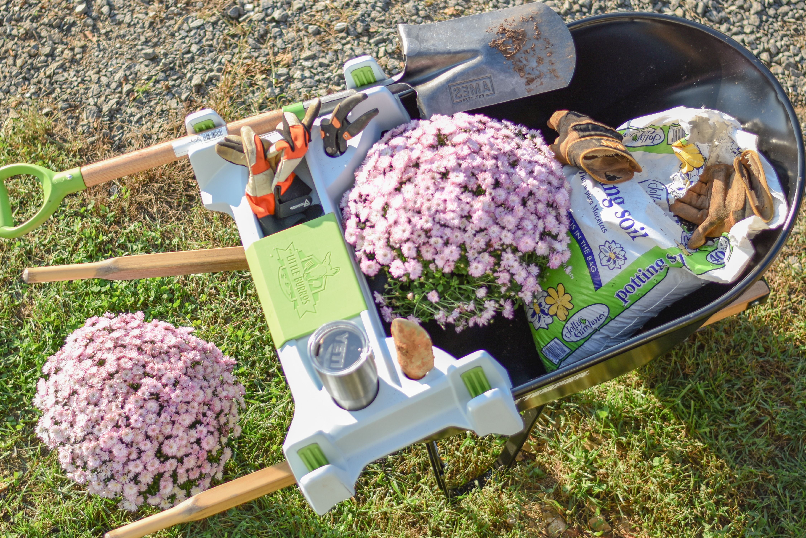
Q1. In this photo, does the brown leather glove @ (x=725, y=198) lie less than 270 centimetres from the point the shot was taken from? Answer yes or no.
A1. Yes.

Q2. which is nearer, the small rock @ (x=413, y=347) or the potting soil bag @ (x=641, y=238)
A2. The small rock.

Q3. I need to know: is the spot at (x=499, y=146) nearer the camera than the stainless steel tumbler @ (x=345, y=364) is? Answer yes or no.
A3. No.

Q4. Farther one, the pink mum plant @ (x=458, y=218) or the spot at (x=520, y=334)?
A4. The spot at (x=520, y=334).

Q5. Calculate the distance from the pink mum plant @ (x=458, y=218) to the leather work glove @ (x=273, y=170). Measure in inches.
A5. 12.1 inches.

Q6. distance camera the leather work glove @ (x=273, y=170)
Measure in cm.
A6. 124.6 centimetres.

